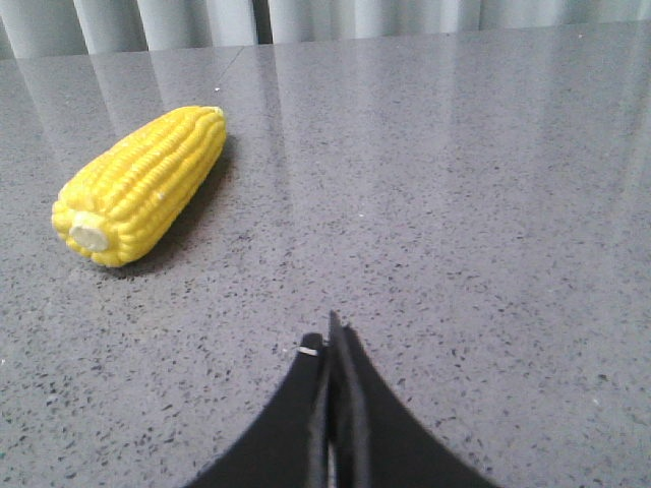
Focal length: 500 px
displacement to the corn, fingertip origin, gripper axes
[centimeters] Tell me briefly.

Move the gripper 9.2 centimetres left, 0.6 centimetres up and 13.9 centimetres forward.

